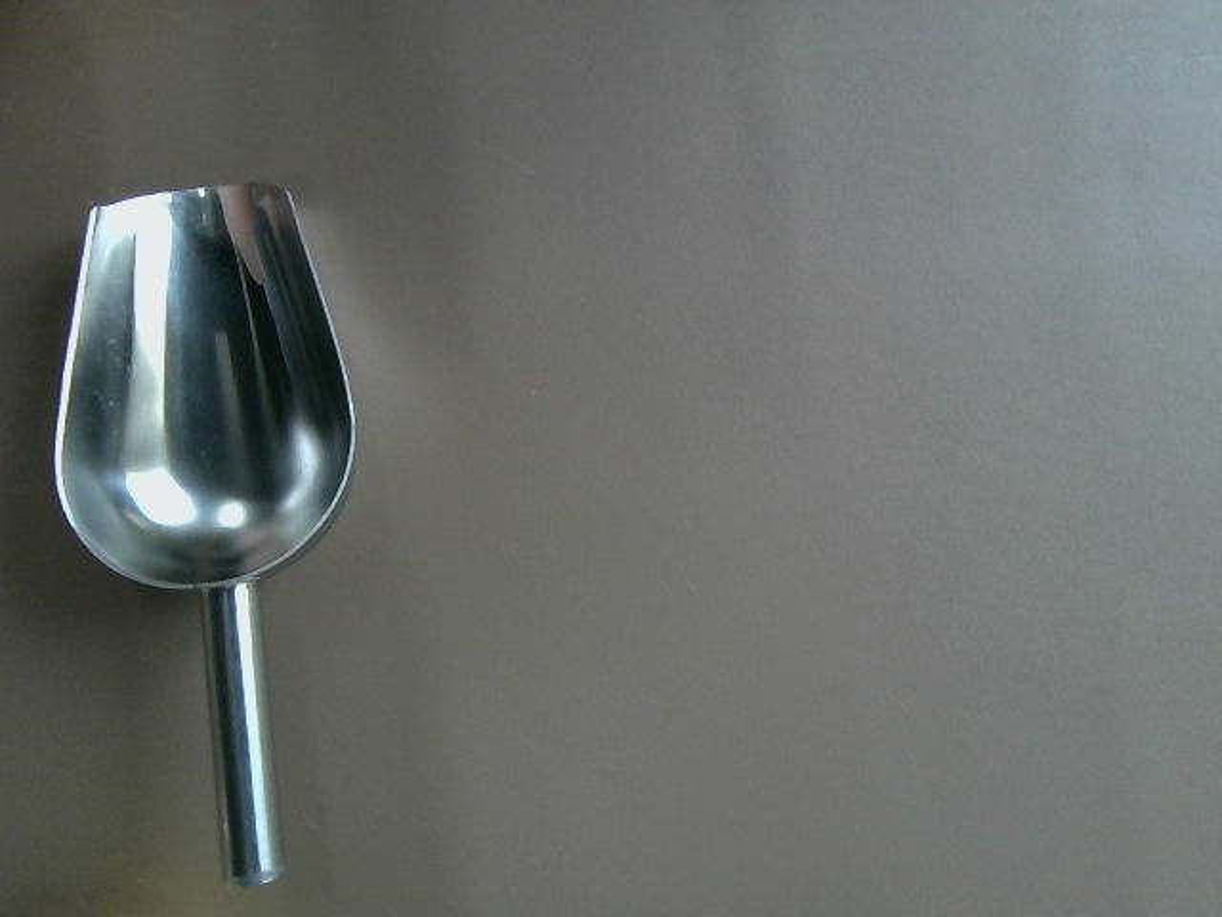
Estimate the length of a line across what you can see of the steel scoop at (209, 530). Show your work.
True size ≈ 7.9 cm
Opposite edges: (65, 516), (312, 541)
Size in the image = √((312 − 65)² + (541 − 516)²) = 248 px
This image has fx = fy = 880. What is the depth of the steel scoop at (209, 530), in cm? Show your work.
Distance from the camera = focal length × true size ÷ size in the image = 880 × 7.9 ÷ 248 = 28.0 cm
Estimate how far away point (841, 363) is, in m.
0.343
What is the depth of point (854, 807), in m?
0.345
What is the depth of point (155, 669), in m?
0.329
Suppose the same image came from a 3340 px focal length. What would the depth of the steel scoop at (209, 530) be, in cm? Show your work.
Distance from the camera = focal length × true size ÷ size in the image = 3340 × 7.9 ÷ 248 = 106.4 cm
